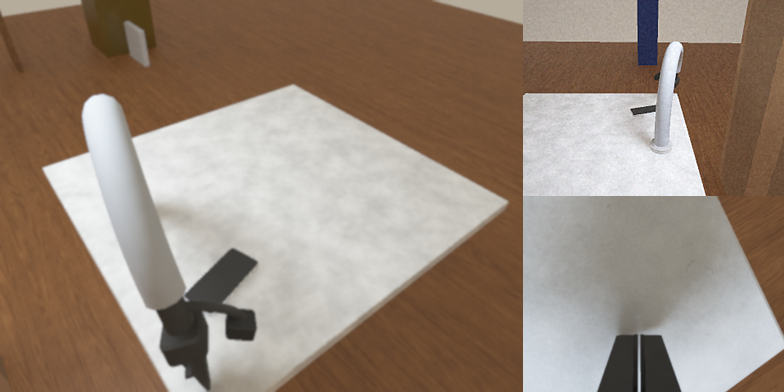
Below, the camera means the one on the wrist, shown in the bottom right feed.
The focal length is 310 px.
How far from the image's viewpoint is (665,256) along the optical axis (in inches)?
4.61

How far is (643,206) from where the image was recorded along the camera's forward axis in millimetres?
110

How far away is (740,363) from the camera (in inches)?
5.56

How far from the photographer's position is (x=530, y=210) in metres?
0.099

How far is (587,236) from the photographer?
0.107 meters

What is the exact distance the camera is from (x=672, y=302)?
123 millimetres

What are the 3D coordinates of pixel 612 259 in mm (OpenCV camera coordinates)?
(-15, -13, 112)

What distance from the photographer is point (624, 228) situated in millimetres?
110

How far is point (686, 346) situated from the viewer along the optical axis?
0.429ft

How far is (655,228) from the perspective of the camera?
113 millimetres

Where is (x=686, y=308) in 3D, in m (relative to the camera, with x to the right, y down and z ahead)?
(0.014, 0.006, 0.126)
